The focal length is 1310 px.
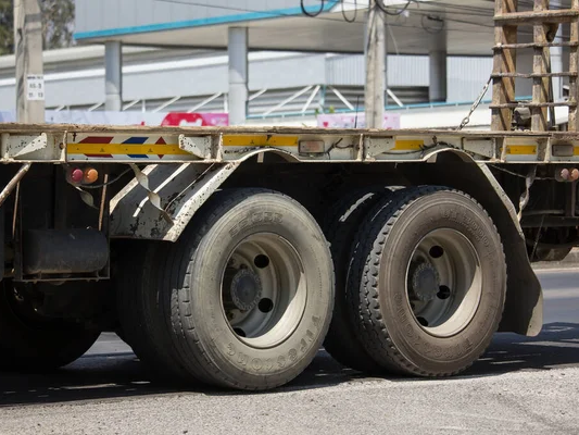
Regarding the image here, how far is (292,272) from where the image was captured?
803 centimetres

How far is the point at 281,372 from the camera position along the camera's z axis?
309 inches

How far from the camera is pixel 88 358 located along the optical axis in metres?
10.2

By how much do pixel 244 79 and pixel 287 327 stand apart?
36.0 metres

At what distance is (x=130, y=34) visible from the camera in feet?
148

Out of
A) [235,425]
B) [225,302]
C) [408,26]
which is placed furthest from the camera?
[408,26]

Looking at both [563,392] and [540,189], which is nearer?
[563,392]

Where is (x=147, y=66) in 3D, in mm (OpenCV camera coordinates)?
(-6681, -7064, 61629)

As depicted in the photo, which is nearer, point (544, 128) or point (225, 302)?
point (225, 302)

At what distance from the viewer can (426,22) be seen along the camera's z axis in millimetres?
42553

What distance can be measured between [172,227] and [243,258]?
703mm

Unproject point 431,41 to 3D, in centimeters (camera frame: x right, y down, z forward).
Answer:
(525, -648, 4836)

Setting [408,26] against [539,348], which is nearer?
[539,348]

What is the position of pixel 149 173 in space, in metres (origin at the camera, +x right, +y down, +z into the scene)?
(-0.82, -0.26, 7.66)

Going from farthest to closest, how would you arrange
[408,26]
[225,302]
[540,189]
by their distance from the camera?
[408,26]
[540,189]
[225,302]

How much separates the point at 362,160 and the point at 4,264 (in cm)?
228

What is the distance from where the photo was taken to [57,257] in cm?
729

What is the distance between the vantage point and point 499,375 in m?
8.64

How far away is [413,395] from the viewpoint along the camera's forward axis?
7.60 m

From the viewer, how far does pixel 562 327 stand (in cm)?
1226

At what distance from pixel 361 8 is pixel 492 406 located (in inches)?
1304

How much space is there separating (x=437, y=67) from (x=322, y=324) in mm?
43060

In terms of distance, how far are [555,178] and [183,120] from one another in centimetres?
2755
